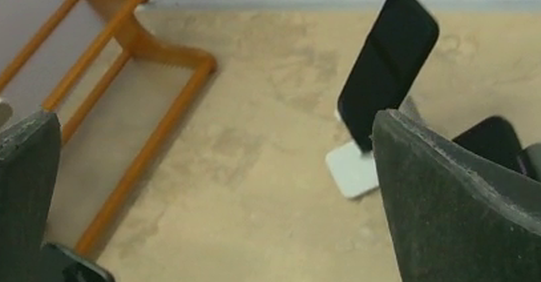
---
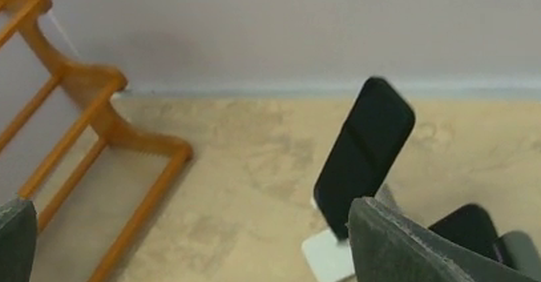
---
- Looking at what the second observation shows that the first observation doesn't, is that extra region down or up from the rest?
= up
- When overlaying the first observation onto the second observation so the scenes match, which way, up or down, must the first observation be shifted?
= down
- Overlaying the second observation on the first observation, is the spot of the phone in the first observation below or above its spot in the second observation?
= above
